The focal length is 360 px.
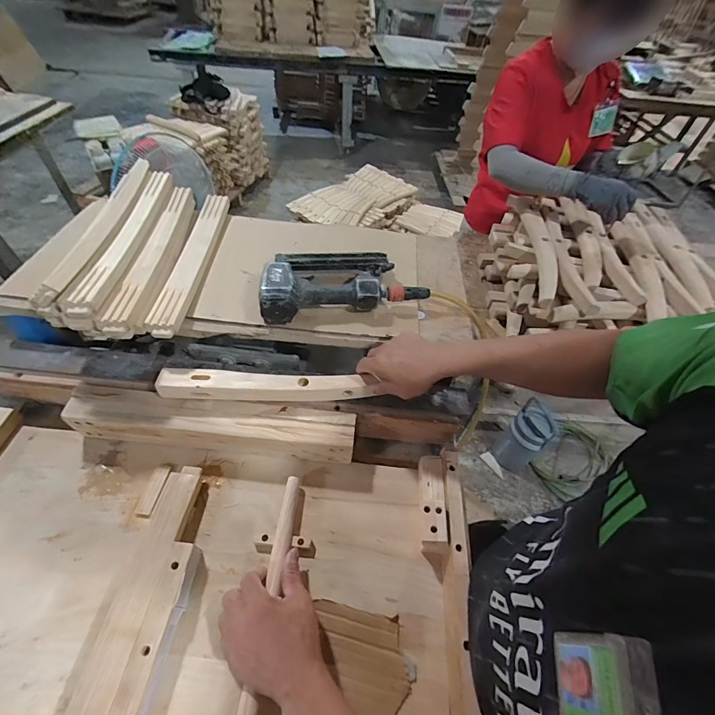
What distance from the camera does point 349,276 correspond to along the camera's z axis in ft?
2.243

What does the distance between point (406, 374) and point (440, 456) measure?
0.164 metres

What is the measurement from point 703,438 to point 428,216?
241.9 centimetres

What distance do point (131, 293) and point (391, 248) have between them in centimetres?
48.7

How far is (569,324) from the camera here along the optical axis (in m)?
0.808

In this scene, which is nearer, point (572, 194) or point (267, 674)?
point (267, 674)

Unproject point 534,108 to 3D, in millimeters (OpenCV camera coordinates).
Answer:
(482, -675, 993)

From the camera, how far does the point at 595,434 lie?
1.641 metres

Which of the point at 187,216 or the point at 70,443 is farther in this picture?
the point at 187,216

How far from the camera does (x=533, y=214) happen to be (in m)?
0.958

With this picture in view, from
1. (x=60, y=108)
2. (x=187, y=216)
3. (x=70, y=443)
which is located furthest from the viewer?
(x=60, y=108)

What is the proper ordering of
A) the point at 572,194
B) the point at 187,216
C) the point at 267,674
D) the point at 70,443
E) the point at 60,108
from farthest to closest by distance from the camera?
the point at 60,108 → the point at 572,194 → the point at 187,216 → the point at 70,443 → the point at 267,674

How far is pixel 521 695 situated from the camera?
29.8 cm

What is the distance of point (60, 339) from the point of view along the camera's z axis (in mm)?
645

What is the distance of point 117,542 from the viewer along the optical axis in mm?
508

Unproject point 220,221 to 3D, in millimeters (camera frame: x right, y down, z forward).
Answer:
(-281, -278, 749)

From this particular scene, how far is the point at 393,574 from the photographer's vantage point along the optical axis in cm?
50.9

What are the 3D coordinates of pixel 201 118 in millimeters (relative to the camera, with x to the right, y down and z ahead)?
(-974, -1484, 2282)

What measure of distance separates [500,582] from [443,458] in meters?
0.207

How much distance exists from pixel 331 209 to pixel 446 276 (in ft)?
5.533

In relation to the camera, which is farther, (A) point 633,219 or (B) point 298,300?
(A) point 633,219

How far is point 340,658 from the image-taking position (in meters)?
0.443

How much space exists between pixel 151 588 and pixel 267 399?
280mm
